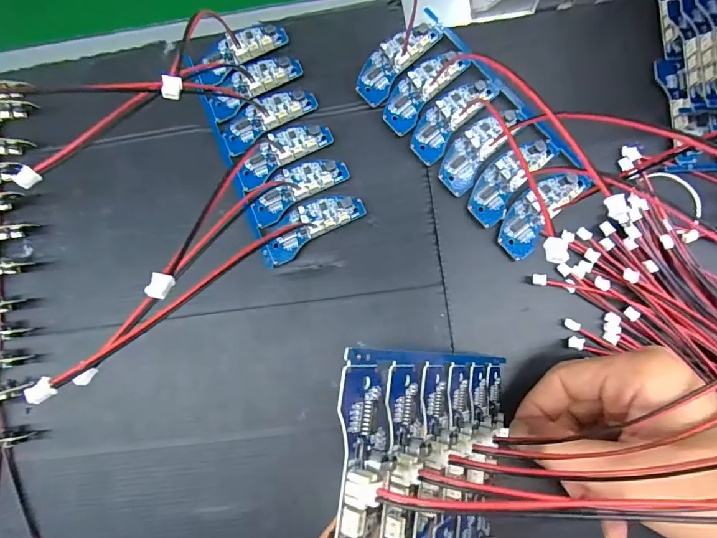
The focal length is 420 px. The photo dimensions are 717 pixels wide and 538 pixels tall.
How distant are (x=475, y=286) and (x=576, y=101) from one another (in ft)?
0.509

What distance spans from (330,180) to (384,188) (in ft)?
0.111

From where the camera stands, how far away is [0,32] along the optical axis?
82.6 centimetres

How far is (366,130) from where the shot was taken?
0.871ft

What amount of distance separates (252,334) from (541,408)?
170 mm

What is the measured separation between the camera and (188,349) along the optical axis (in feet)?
0.863

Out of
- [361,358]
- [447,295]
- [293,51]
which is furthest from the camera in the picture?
[293,51]

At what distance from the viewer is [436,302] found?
0.826 feet

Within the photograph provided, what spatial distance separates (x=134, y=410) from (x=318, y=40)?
270 mm

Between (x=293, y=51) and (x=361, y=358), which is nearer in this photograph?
(x=361, y=358)

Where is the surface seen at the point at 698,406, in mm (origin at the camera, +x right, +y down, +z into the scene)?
(137, 55, 167)

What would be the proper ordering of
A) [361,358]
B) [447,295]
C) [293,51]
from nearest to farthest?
[361,358], [447,295], [293,51]

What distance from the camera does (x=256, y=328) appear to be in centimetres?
26.1

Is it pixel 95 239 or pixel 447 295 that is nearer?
pixel 447 295

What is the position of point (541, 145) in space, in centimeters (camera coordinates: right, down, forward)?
(10.9, -7.4, 24.9)

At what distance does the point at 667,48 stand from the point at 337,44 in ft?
0.672

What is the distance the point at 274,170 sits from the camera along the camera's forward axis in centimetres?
26.7

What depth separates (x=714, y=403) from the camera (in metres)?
0.167

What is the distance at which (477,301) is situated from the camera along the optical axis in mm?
253

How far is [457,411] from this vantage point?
0.182 m

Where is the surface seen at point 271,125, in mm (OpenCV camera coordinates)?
(-56, -92, 267)

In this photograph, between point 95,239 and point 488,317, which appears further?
point 95,239

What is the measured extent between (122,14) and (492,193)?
122.6 cm
